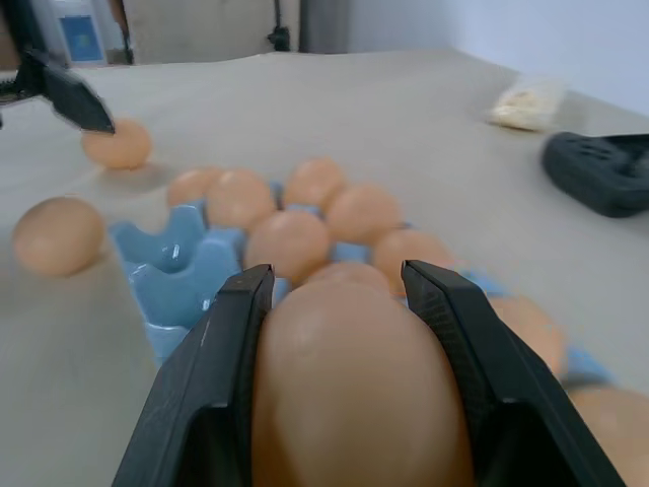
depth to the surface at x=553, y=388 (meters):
0.06
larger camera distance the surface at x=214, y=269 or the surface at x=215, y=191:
surface at x=215, y=191
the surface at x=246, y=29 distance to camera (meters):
0.96
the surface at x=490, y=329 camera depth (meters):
0.07
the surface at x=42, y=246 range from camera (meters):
0.22
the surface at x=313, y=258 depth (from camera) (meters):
0.20
